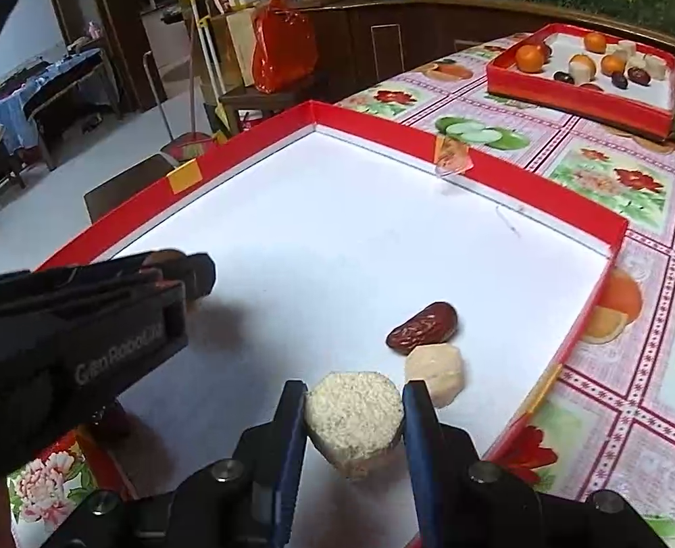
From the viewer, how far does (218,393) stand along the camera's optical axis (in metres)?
0.175

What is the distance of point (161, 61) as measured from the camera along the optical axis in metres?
3.769

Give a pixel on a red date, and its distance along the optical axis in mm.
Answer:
(423, 328), 169 mm

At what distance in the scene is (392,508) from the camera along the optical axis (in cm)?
13.1

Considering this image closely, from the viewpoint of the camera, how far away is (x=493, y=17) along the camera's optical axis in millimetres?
1070

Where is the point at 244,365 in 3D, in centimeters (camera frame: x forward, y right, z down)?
(18.4, -4.3, 4.1)

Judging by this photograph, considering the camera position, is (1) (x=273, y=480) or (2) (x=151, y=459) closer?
(1) (x=273, y=480)

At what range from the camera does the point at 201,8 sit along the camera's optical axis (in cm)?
166.7

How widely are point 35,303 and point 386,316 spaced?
5.85 inches

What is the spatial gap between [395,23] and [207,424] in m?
1.467

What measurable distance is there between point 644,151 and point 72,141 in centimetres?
412.0

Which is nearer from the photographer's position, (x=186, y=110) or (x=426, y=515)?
(x=426, y=515)

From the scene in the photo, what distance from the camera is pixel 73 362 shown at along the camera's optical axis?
6.6cm

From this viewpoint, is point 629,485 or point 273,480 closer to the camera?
point 273,480

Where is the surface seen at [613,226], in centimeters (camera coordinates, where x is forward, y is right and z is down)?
(19.1, 15.1, -2.8)

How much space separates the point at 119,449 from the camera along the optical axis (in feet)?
0.520

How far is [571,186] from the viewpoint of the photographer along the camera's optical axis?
0.259 metres

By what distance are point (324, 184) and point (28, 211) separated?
9.841 feet
